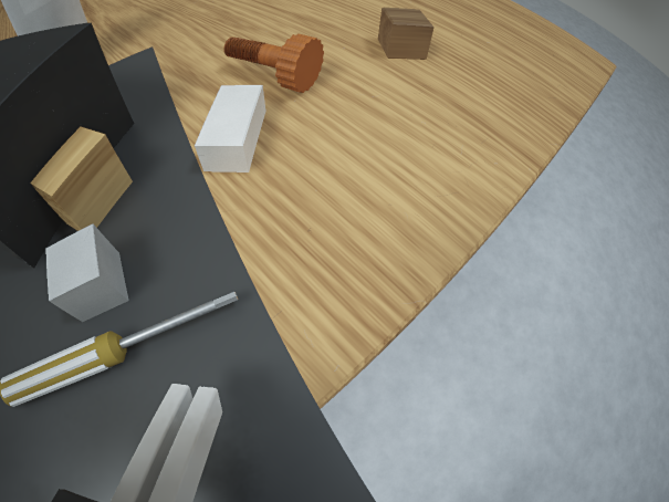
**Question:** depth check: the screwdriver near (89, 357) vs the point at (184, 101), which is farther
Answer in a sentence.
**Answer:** Between the screwdriver near (89, 357) and the point at (184, 101), the greater distance from the camera belongs to the point at (184, 101).

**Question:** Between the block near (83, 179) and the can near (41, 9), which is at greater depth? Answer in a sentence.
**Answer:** Of the block near (83, 179) and the can near (41, 9), the one farther from the camera is the can.

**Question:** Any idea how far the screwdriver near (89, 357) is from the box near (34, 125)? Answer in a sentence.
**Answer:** Taking depth into account, the screwdriver near (89, 357) and the box near (34, 125) are 119mm apart.

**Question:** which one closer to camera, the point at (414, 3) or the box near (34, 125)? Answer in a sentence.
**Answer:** Between the point at (414, 3) and the box near (34, 125), the one that comes first in depth is the box near (34, 125).

